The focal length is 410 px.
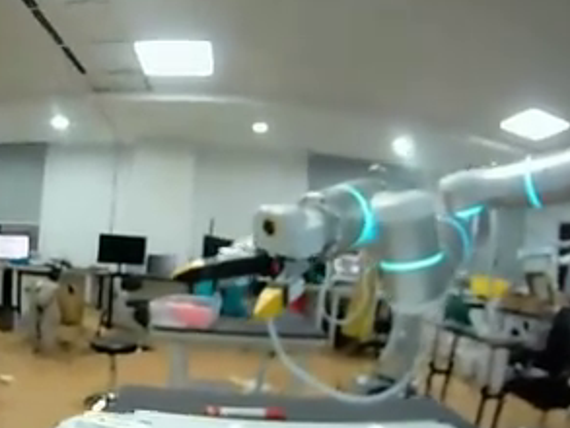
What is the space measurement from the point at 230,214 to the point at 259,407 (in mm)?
4499

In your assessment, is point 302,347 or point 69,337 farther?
point 69,337

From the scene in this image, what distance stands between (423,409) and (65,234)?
4.806 m

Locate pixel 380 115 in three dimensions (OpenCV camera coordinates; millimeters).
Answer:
(1077, -1068, 4362)

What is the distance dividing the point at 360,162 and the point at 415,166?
81.3 cm

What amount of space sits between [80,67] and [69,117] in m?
1.196

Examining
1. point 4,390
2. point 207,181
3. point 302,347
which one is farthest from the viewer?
point 207,181

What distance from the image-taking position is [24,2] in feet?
6.746

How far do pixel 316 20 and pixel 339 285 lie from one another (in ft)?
11.246

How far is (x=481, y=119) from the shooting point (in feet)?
13.256

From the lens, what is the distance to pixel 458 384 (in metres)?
3.469

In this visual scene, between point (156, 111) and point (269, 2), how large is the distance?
85.40 inches

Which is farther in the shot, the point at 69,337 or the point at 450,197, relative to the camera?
the point at 69,337

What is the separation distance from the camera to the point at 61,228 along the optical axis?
4.515 metres

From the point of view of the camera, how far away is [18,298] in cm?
410.7

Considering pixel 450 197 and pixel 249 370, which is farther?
pixel 249 370

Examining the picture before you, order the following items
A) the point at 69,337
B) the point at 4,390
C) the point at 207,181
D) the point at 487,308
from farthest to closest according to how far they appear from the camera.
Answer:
the point at 207,181
the point at 487,308
the point at 69,337
the point at 4,390

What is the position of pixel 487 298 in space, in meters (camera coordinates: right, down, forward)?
(2.558, 0.910, 4.595)

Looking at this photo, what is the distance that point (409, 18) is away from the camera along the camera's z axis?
2.525 meters

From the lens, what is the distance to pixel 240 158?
5.263 metres

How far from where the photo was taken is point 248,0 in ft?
8.016

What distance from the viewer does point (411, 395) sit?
7.454ft

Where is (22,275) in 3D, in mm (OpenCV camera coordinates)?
(-3064, 679, 4105)
